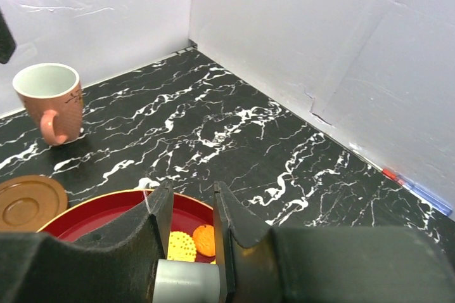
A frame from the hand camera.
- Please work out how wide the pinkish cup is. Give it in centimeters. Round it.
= 8
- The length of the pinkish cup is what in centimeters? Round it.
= 12
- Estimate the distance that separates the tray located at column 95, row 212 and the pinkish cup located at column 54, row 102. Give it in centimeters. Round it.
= 16
